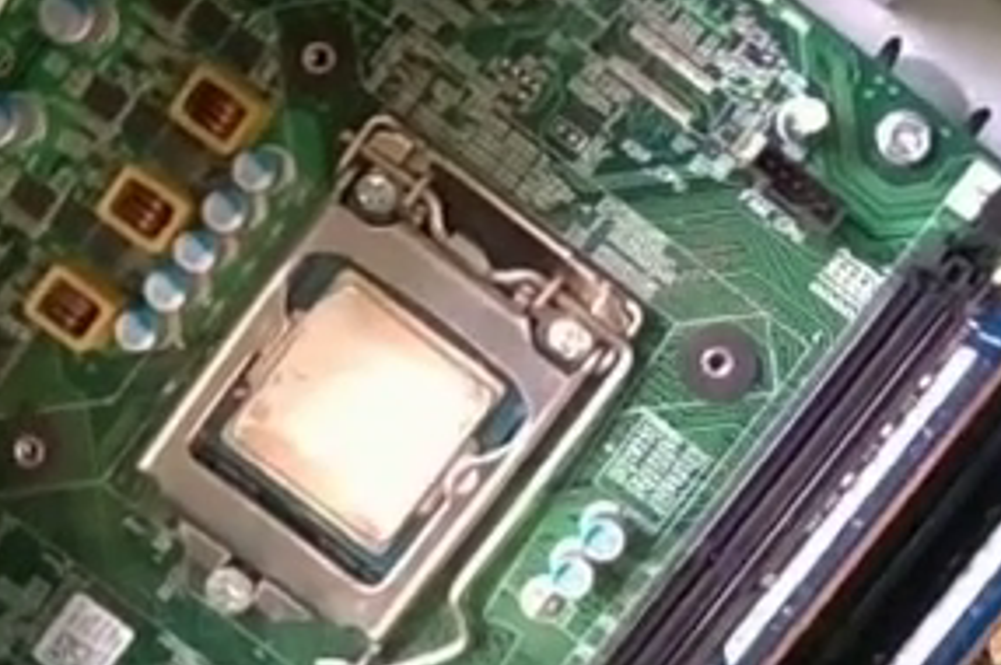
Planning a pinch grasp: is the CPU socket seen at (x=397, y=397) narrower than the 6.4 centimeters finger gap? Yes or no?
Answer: yes
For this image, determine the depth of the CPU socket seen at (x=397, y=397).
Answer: approx. 0.206 meters
